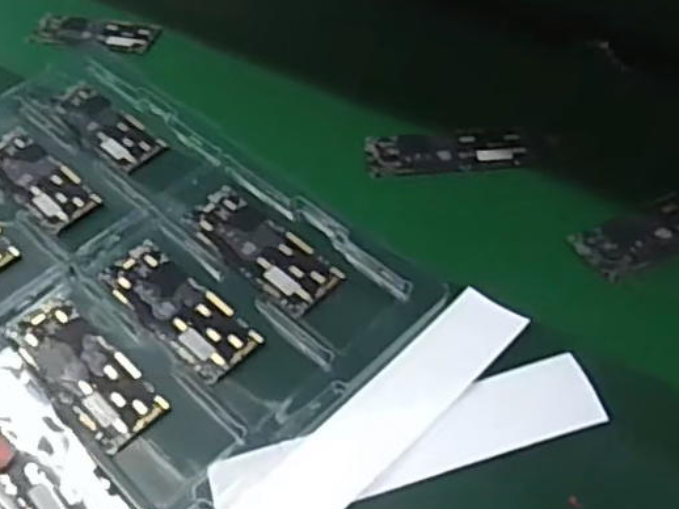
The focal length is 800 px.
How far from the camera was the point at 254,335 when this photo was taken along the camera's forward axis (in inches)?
19.43

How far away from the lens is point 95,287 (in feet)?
1.74

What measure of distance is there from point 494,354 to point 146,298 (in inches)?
8.87

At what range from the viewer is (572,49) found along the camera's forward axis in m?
1.06

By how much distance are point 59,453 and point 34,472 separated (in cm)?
1.7

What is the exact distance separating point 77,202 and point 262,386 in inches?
8.57

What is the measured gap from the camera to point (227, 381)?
47.4 cm

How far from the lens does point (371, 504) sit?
16.50 inches

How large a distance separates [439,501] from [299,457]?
0.08m

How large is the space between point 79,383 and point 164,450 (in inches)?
2.95

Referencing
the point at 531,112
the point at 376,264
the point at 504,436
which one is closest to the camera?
the point at 504,436

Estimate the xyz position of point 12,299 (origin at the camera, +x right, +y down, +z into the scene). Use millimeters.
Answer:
(-217, 30, 528)

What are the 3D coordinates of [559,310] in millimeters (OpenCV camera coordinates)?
(203, 52, 752)

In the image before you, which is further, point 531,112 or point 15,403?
point 531,112

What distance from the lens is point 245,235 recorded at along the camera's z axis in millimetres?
548

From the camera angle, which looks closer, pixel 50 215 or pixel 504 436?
pixel 504 436

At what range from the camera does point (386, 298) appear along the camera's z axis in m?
0.50

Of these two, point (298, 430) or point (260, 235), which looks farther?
point (260, 235)

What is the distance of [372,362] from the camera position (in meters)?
0.47

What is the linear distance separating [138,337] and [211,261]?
72 millimetres

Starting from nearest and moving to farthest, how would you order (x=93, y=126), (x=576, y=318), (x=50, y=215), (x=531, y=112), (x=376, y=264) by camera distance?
(x=376, y=264)
(x=50, y=215)
(x=93, y=126)
(x=576, y=318)
(x=531, y=112)

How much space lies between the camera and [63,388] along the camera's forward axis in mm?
478

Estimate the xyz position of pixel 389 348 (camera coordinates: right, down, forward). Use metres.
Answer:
(0.030, 0.056, 0.476)
